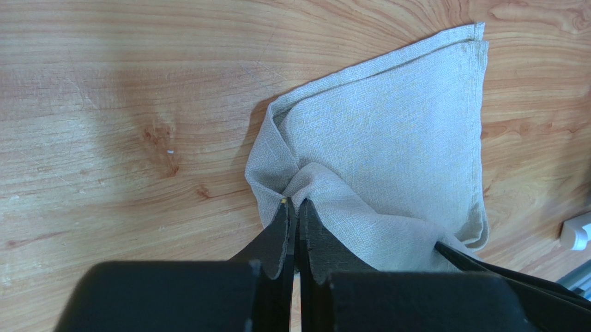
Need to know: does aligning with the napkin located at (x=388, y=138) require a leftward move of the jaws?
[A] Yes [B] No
B
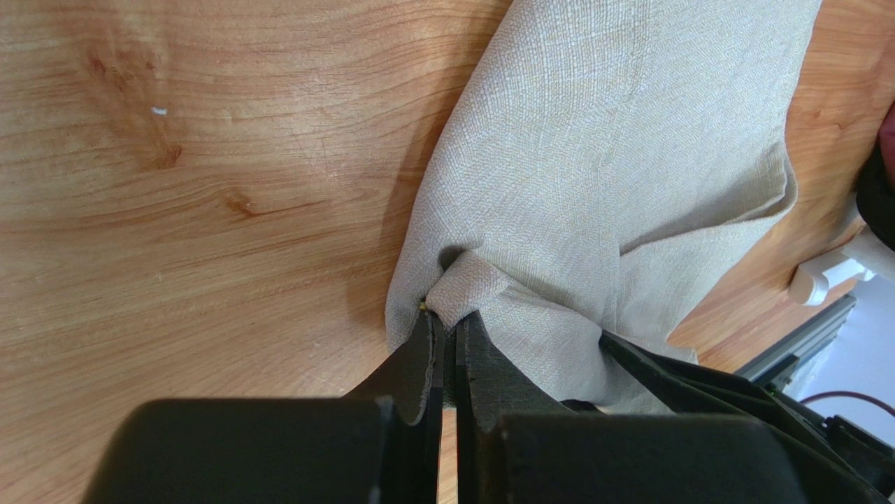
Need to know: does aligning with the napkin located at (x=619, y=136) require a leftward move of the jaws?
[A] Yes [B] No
B
